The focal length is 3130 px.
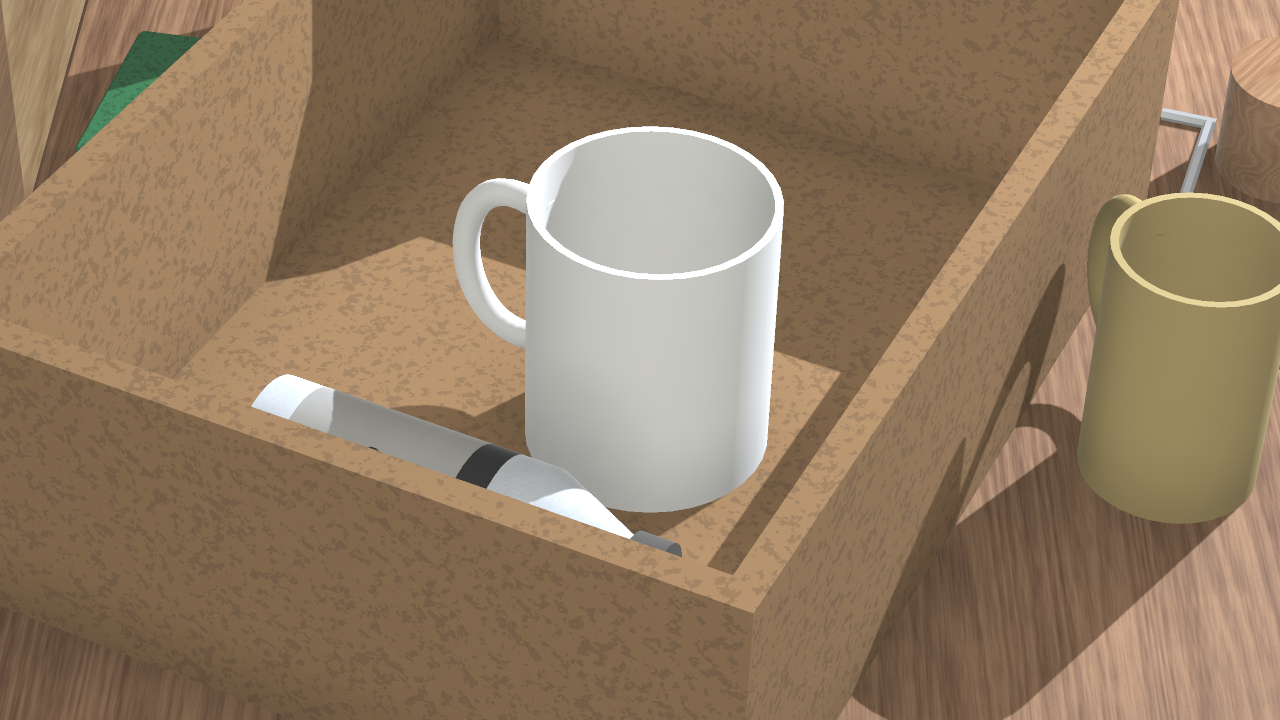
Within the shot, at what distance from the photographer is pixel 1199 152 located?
1295mm

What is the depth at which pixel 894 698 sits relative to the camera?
1052mm

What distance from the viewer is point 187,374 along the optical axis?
3.832ft

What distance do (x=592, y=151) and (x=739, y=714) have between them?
257 mm

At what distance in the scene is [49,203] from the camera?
105.3 cm

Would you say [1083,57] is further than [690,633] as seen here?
Yes

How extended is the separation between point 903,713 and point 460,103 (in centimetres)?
38.3

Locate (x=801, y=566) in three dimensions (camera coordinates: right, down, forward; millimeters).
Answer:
(49, 62, 943)

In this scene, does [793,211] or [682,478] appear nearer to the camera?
[682,478]

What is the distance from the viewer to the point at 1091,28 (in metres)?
1.212

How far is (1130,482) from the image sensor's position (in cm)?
111.9

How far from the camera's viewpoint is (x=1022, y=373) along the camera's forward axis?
1.146 m

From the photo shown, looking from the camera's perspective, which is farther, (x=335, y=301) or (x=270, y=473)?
(x=335, y=301)

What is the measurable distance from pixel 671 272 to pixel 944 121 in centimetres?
17.2

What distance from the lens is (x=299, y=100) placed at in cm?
119.2

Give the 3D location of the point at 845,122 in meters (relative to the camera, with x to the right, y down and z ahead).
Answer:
(0.085, -0.098, 1.292)

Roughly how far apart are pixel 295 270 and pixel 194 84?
0.412 feet
